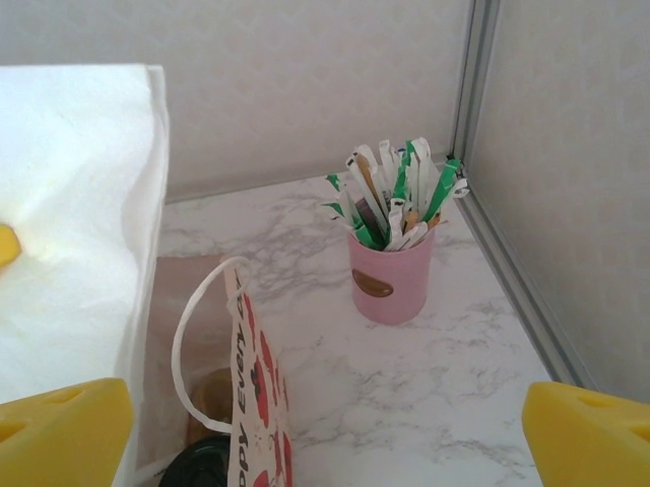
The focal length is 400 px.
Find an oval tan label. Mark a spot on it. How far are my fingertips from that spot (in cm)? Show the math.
Where the fingertips would meet: at (327, 400), depth ≈ 9.3 cm
Oval tan label: at (369, 284), depth ≈ 49.5 cm
Forward = object depth − fingertip depth = 49.5 − 9.3 = 40.2 cm
Right of the fingertips ≈ 5.4 cm
Down from the fingertips ≈ 1.1 cm
Straight-line distance = √(forward² + right² + down²) = √(40.2² + 5.4² + 1.1²) = 40.6 cm
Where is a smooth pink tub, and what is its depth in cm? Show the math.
Location: (389, 279)
Edges: (352, 280), (427, 275)
Span in pixels = √((427 − 352)² + (280 − 275)²) = 75 px
Real span ≈ 9.4 cm
Distance = focal length × real span / span in pixels = 400 × 9.4 / 75 = 50.1 cm
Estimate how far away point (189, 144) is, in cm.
71.1
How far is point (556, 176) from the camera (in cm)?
52.3
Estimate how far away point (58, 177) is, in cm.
17.5
